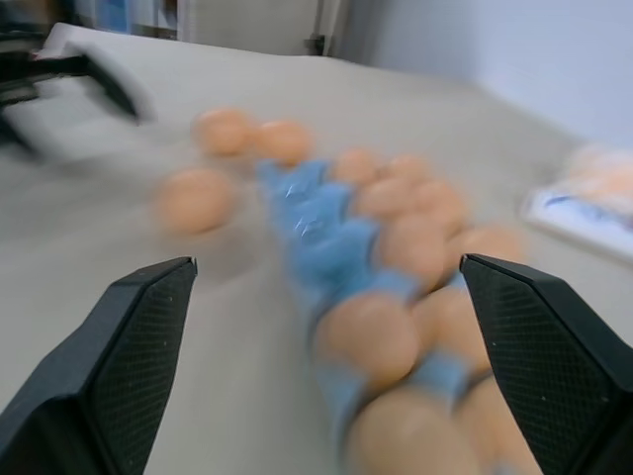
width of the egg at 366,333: 4.3 cm.
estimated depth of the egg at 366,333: 16.8 cm.
